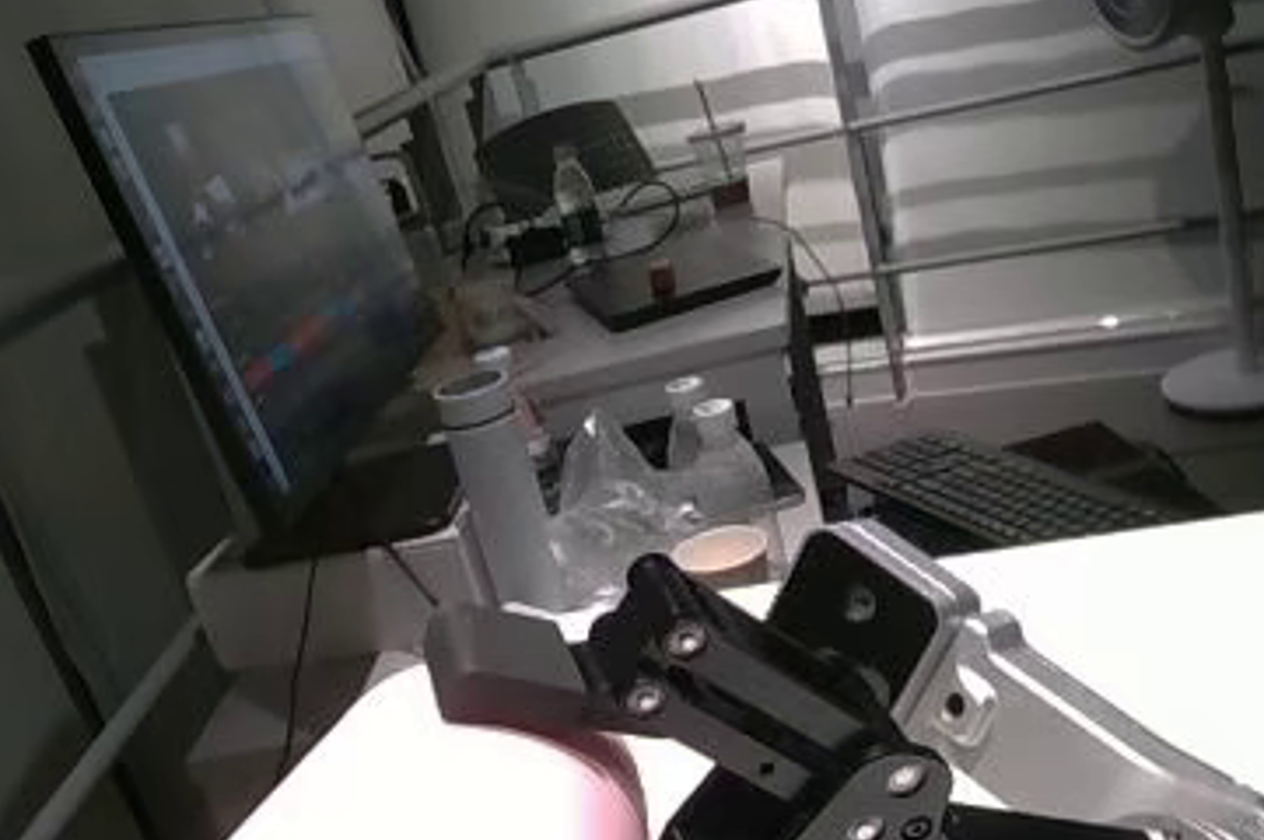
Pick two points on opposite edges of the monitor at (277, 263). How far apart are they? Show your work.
Real size ≈ 36.4 cm
Endpoints: (166, 29), (360, 437)
Size in the image = √((360 - 166)² + (437 - 29)²) = 452 px
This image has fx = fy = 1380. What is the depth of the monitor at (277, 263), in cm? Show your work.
Depth = focal length · real size / size in the image = 1380 · 36.4 / 452 = 111.1 cm
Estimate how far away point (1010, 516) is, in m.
1.25
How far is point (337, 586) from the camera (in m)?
1.21
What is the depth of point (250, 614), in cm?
125.1
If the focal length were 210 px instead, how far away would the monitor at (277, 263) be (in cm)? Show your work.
Depth = focal length · real size / size in the image = 210 · 36.4 / 452 = 16.9 cm
